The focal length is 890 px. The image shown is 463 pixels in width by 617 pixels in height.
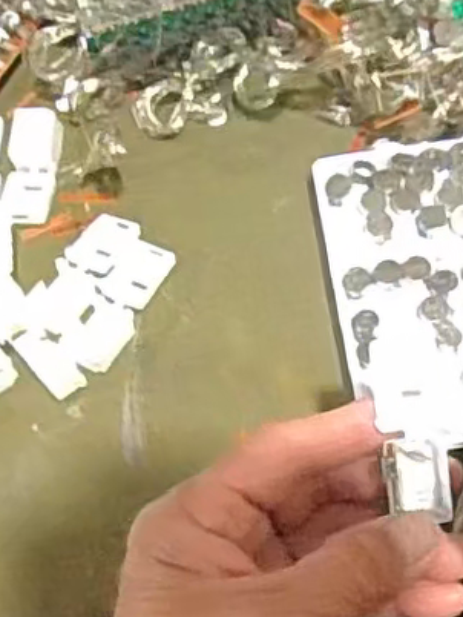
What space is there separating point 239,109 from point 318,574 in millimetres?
232

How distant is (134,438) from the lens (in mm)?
335

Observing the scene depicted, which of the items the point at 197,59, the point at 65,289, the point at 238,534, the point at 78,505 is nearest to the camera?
the point at 238,534

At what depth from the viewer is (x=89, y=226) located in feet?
1.235

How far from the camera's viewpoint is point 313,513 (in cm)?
27.1

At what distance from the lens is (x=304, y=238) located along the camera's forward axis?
367 millimetres

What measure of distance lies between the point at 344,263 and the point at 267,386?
0.056 metres

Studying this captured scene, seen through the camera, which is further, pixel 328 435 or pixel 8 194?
pixel 8 194

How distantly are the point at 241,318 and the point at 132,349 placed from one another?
0.044 m

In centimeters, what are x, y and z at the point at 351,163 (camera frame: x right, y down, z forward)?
(4.9, -5.9, 36.6)

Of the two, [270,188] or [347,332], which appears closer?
[347,332]

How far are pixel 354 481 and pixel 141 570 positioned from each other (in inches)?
2.92

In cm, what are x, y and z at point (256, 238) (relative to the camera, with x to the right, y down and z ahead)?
(1.1, -2.9, 37.2)

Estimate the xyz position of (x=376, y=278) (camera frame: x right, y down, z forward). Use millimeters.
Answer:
(56, -11, 342)

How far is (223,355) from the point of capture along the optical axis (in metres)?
0.348

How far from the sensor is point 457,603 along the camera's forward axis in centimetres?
25.1

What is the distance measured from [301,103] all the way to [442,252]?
0.101 m

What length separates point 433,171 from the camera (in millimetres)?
363

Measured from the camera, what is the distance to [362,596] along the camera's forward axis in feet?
0.755

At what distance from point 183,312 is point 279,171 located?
78mm

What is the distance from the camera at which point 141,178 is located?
391 millimetres

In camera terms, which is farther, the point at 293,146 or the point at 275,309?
the point at 293,146

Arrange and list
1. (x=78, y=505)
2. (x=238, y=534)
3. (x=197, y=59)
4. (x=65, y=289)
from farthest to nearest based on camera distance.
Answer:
(x=197, y=59), (x=65, y=289), (x=78, y=505), (x=238, y=534)
